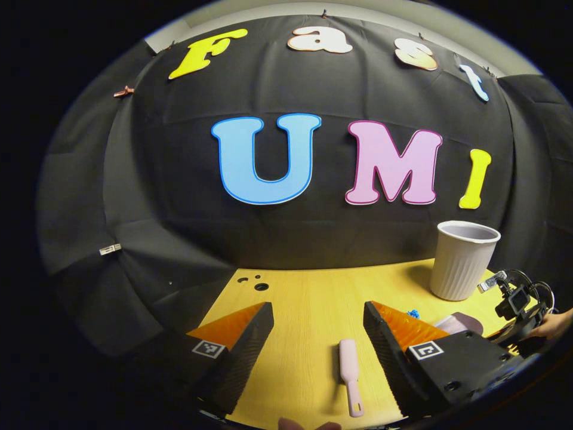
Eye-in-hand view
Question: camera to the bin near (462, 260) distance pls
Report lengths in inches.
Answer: About 13.0 inches.

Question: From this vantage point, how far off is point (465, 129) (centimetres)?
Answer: About 40.4 centimetres.

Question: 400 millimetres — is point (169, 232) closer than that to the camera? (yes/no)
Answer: No.

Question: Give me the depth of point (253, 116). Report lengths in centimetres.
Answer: About 46.0 centimetres.

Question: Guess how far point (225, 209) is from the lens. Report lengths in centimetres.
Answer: About 57.5 centimetres.

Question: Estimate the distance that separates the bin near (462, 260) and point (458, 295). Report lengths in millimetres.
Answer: About 143 millimetres.

